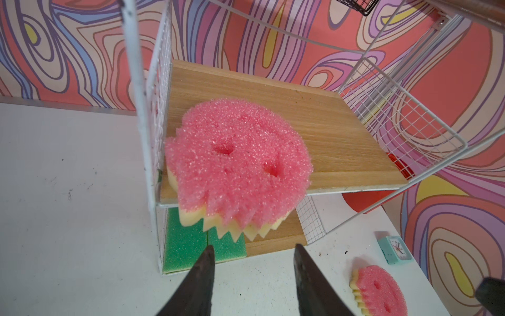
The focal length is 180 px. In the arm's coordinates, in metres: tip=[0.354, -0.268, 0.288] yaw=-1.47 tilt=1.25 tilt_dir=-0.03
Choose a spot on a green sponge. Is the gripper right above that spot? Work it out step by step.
Green sponge: pixel (186, 239)
Spot straight below the gripper: (190, 306)
Gap right in the picture ≈ -0.030 m
Gap up in the picture ≈ 0.081 m
Picture right, in the arm's axes = (cos(yaw), sin(yaw)) = (cos(-1.47), sin(-1.47)) = (0.101, -0.995)
Picture up, in the arm's axes = (-sin(yaw), cos(yaw)) = (0.995, 0.101)
Move = gap right × picture right + gap up × picture up = -0.030 × (0.101, -0.995) + 0.081 × (0.995, 0.101) = (0.078, 0.038) m
Target = tip + move = (0.354, -0.268) + (0.078, 0.038) = (0.432, -0.230) m
Length of the move = √(0.078² + 0.038²) = 0.087 m
Lined up (within 0.02 m)? 0.087 ≥ 0.02, so no
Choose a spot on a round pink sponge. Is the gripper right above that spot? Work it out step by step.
Round pink sponge: pixel (239, 163)
Spot straight below the gripper: (190, 306)
Gap right in the picture ≈ -0.014 m, ignoring height (the point only appears right of the landing spot because of the viewpoint)
Gap up in the picture ≈ 0.046 m
Picture right, in the arm's axes = (cos(yaw), sin(yaw)) = (cos(-1.47), sin(-1.47)) = (0.101, -0.995)
Picture up, in the arm's axes = (-sin(yaw), cos(yaw)) = (0.995, 0.101)
Move = gap right × picture right + gap up × picture up = -0.014 × (0.101, -0.995) + 0.046 × (0.995, 0.101) = (0.044, 0.019) m
Target = tip + move = (0.354, -0.268) + (0.044, 0.019) = (0.398, -0.249) m
Length of the move = √(0.044² + 0.019²) = 0.048 m
Lined up (within 0.02 m)? 0.048 ≥ 0.02, so no
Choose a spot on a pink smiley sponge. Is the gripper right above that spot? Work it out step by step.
Pink smiley sponge: pixel (377, 293)
Spot straight below the gripper: (190, 306)
Gap right in the picture ≈ 0.355 m
Gap up in the picture ≈ 0.024 m
Picture right, in the arm's axes = (cos(yaw), sin(yaw)) = (cos(-1.47), sin(-1.47)) = (0.101, -0.995)
Picture up, in the arm's axes = (-sin(yaw), cos(yaw)) = (0.995, 0.101)
Move = gap right × picture right + gap up × picture up = 0.355 × (0.101, -0.995) + 0.024 × (0.995, 0.101) = (0.060, -0.351) m
Target = tip + move = (0.354, -0.268) + (0.060, -0.351) = (0.414, -0.619) m
Length of the move = √(0.060² + (-0.351)²) = 0.356 m
Lined up (within 0.02 m)? 0.356 ≥ 0.02, so no
